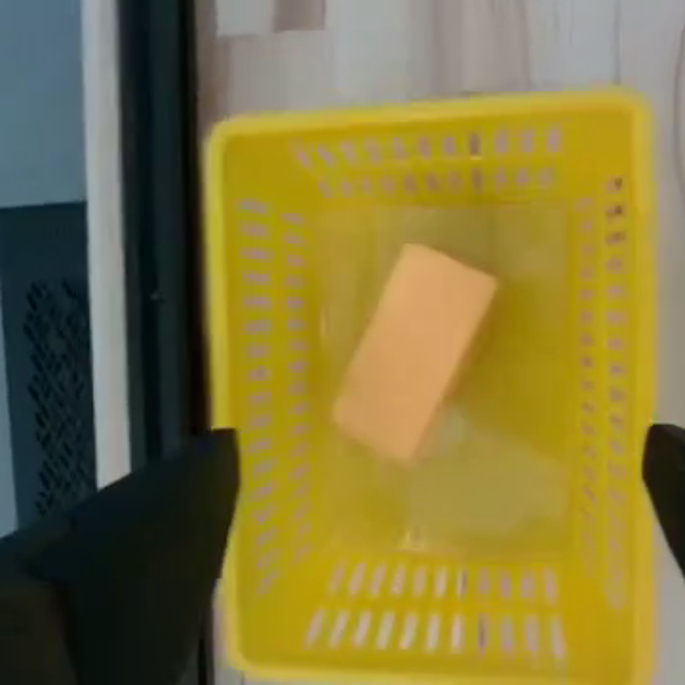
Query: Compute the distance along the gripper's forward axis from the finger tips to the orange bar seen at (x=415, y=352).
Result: 2.9 inches
